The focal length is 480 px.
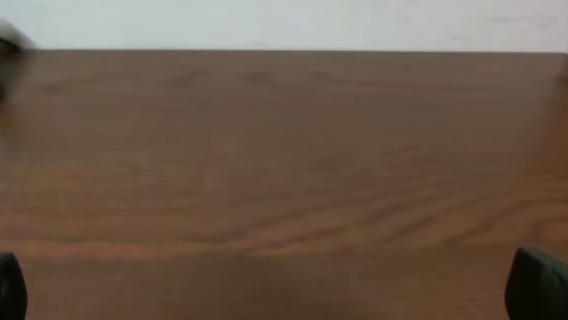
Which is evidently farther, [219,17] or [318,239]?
[219,17]

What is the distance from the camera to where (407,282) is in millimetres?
314

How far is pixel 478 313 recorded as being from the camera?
300mm

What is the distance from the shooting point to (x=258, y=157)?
1.356 feet

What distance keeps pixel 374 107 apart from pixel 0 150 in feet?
1.166

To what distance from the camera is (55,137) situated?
1.360 ft

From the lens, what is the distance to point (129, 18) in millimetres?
556

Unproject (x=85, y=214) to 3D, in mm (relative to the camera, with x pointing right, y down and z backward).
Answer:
(-142, 38, -339)

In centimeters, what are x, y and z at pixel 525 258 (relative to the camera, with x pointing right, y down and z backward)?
(4.6, 1.9, -9.6)

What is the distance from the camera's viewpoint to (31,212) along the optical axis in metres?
0.336

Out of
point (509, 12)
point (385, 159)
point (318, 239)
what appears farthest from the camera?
point (509, 12)

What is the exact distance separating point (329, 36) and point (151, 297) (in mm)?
424

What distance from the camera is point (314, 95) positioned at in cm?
51.6

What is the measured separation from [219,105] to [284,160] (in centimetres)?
11.1

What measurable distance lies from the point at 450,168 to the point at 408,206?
73 mm

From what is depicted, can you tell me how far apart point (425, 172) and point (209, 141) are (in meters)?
0.189

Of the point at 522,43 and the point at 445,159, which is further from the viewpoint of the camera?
the point at 522,43

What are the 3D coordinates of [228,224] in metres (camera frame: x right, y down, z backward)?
(-0.040, 0.045, -0.343)

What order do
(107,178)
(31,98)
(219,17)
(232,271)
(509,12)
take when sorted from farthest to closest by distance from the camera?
(509,12) > (219,17) > (31,98) > (107,178) > (232,271)

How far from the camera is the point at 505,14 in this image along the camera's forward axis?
0.632 meters

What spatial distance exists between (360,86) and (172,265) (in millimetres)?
318

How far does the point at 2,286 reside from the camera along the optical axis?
0.280 feet

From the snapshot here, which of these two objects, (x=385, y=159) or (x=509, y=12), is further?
(x=509, y=12)
